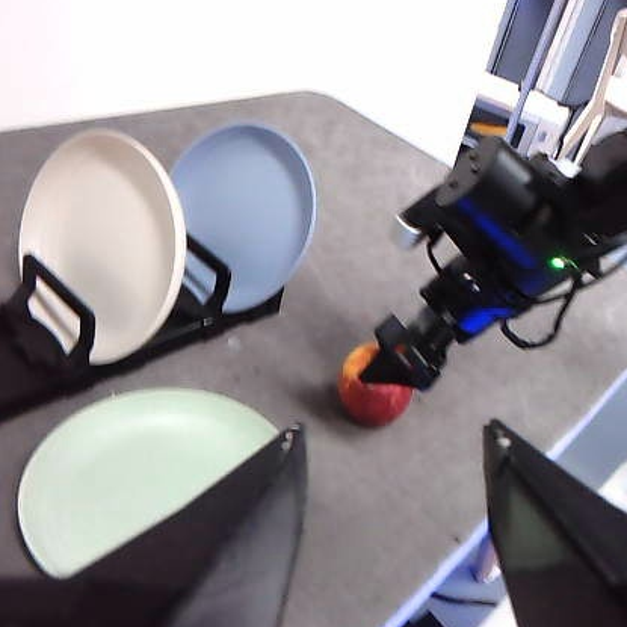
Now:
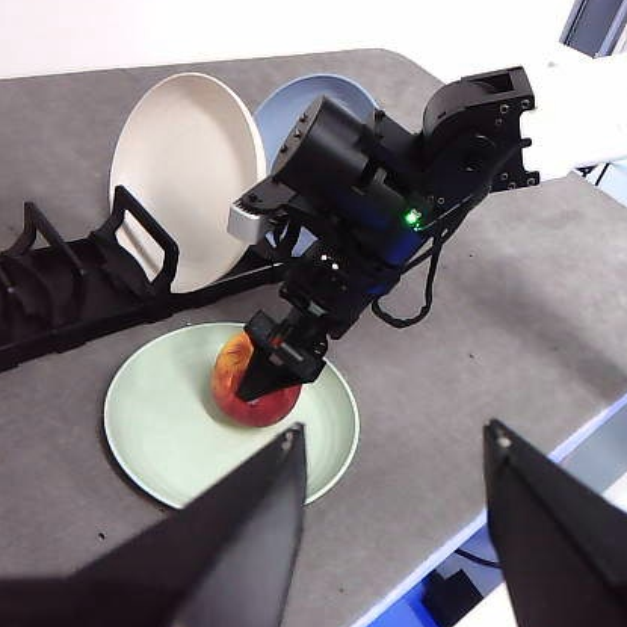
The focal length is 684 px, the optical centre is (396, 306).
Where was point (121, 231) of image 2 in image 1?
[34, 301]
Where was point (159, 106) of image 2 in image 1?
[67, 167]
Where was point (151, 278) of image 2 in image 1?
[68, 349]
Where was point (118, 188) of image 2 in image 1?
[26, 257]
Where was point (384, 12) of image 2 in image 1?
[307, 55]
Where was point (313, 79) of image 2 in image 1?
[231, 127]
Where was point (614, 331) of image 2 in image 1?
[560, 360]
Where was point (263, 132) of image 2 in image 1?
[181, 190]
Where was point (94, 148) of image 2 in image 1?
[4, 213]
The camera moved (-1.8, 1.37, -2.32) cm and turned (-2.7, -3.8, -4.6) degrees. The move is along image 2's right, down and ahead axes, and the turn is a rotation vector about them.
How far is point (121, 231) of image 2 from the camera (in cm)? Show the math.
In image 1: (34, 301)
Lens distortion: small
Without the rotation = (34, 301) rotated by (2.7, 3.8, 4.6) degrees = (92, 243)
Disparity in x = 92 − 121 = -29 px
Pixels from centre = 92 − 396 = -304 px
Depth = (focal length × move right − pixels from centre × move ahead) / disparity = (684 × (-1.8) − (-304) × (-2.32)) / (-29) = (-1231.2 − 705.28) / (-29) = -1936.48 / (-29) = 66.8 cm
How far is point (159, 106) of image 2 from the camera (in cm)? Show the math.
In image 1: (67, 167)
Lens distortion: small
Without the rotation = (67, 167) rotated by (2.7, 3.8, 4.6) degrees = (131, 114)
Disparity in x = 131 − 159 = -28 px
Pixels from centre = 131 − 396 = -265 px
Depth = (focal length × move right − pixels from centre × move ahead) / disparity = (684 × (-1.8) − (-265) × (-2.32)) / (-28) = (-1231.2 − 614.8) / (-28) = -1846 / (-28) = 65.9 cm
